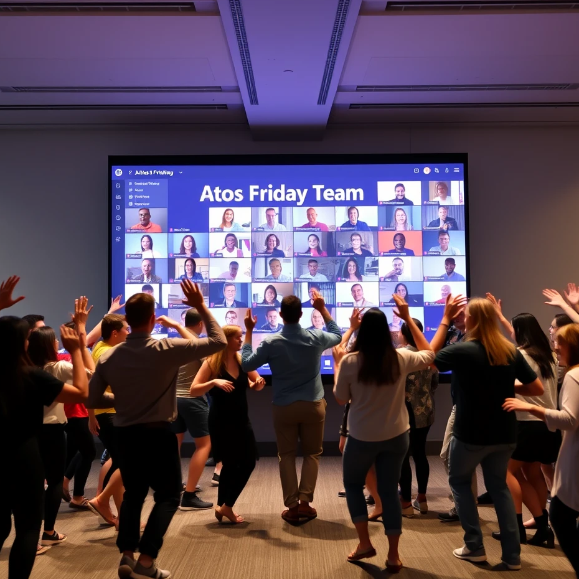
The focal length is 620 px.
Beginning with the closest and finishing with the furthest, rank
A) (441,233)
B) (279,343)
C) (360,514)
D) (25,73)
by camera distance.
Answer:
(360,514) < (279,343) < (25,73) < (441,233)

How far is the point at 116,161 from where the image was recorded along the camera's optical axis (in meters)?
6.82

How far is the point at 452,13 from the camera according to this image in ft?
14.9

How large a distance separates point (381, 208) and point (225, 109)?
80.1 inches

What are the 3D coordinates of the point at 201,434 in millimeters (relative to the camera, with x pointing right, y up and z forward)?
(-689, -1137, 4863)

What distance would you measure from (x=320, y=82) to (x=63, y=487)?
4.15 metres

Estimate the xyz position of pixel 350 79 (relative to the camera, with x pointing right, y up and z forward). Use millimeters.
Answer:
(589, 2016, 5903)

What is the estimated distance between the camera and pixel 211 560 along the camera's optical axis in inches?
150

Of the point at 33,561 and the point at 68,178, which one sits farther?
the point at 68,178

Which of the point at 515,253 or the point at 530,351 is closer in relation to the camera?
the point at 530,351

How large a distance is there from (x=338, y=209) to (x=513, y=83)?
2.17 metres

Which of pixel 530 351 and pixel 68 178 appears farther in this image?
pixel 68 178

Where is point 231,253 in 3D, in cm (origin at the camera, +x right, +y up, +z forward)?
(-64, 40, 683)

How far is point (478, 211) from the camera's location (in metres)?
7.15

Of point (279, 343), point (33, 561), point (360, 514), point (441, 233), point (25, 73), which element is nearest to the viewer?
point (33, 561)

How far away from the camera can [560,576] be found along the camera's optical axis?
11.4ft

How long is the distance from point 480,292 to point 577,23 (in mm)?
3174

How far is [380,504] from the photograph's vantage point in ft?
14.8

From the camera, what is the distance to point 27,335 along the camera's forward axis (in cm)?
290

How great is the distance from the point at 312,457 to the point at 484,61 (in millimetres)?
3725

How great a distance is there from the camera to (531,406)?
2886 millimetres

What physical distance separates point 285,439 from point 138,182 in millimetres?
3660

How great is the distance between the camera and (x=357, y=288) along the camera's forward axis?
22.2 ft
